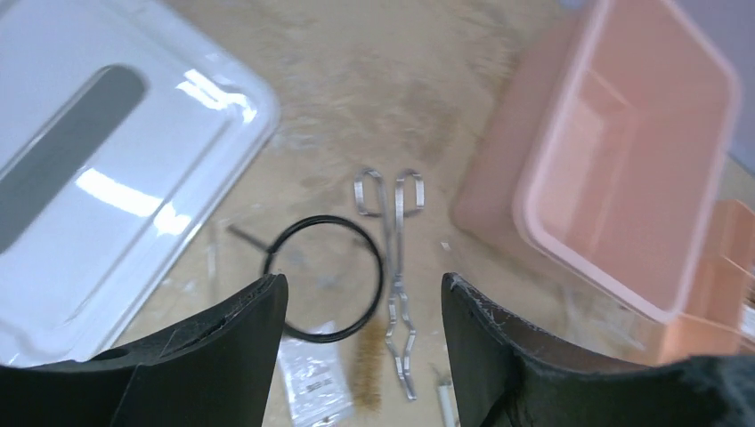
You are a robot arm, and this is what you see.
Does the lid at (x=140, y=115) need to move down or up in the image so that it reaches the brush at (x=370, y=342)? down
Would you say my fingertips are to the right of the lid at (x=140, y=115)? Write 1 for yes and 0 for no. 1
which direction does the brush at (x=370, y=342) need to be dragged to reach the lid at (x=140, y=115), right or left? left
